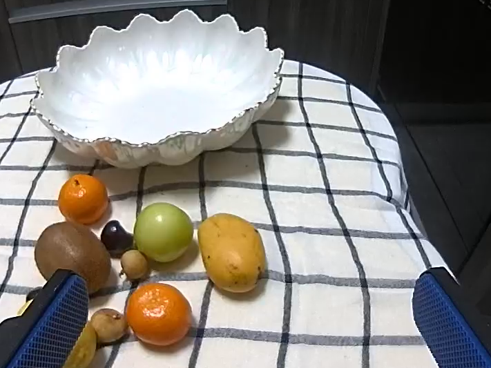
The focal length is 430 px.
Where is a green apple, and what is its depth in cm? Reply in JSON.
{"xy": [163, 231], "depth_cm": 32.2}
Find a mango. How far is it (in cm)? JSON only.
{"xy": [231, 253], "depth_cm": 30.9}
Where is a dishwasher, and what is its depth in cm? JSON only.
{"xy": [471, 21], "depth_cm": 61.6}
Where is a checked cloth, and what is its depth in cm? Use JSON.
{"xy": [311, 296], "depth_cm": 31.6}
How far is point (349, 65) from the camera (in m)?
1.134
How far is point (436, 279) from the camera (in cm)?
9.8
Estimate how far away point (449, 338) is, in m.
0.085
